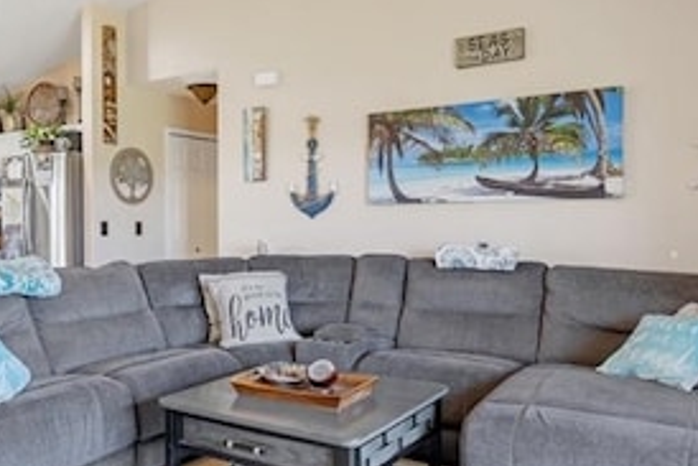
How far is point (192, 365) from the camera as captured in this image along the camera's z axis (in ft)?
10.6

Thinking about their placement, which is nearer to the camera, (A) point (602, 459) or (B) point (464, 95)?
(A) point (602, 459)

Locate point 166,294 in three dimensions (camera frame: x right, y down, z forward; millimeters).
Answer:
(-1072, 353, 3842)

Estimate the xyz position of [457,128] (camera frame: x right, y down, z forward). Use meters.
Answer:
(0.63, -0.64, 4.28)

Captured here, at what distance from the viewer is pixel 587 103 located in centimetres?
392

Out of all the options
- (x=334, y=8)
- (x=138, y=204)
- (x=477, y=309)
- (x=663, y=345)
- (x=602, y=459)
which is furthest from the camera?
(x=138, y=204)

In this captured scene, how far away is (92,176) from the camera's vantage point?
548cm

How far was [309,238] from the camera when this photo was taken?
4.82 m

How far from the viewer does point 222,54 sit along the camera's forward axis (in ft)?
17.0

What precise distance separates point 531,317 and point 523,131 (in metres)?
1.11

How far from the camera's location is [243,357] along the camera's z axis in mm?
3579

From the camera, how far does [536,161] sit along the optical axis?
13.3 ft

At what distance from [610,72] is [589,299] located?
127 cm

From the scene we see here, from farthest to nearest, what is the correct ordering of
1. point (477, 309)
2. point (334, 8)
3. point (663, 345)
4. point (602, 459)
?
point (334, 8) > point (477, 309) > point (663, 345) > point (602, 459)

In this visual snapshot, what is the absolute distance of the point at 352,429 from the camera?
2.34 meters

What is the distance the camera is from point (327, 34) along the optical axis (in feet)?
15.5

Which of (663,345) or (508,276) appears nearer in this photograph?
(663,345)

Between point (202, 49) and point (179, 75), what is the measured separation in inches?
12.6

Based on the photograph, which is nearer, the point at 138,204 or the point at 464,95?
the point at 464,95

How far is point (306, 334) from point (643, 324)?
174 cm

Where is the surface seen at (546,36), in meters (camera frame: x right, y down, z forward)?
(1.09, -1.12, 4.05)

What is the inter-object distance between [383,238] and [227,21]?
2.09 metres

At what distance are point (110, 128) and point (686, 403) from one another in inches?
182
